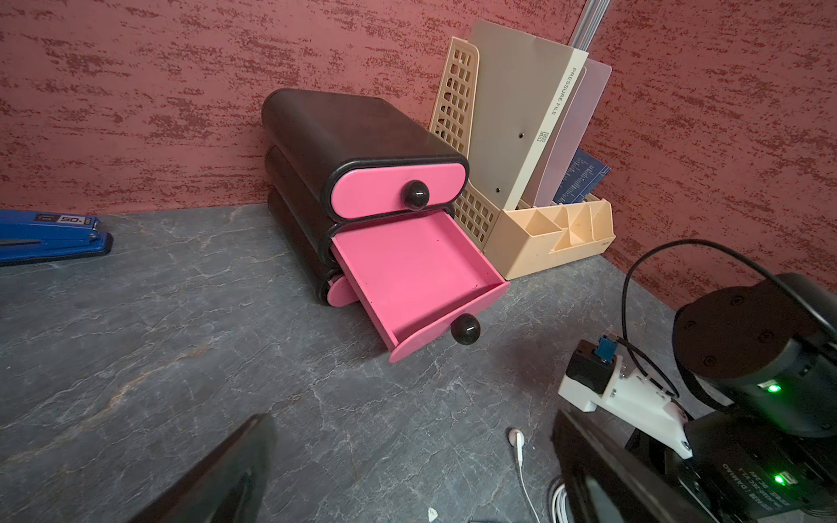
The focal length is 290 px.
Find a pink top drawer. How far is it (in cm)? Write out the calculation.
Position in the image: (367, 189)
Endpoints: (394, 166), (401, 210)
Size in pixels = √((401 − 394)² + (210 − 166)²) = 45 px
Physical size ≈ 4.9 cm
Distance from the camera = focal length × physical size ÷ size in pixels = 290 × 4.9 ÷ 45 = 31.6 cm
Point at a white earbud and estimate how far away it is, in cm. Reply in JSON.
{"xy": [515, 436], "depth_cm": 30.1}
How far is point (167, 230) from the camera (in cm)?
40.1
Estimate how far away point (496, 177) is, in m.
0.50
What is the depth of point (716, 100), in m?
0.53
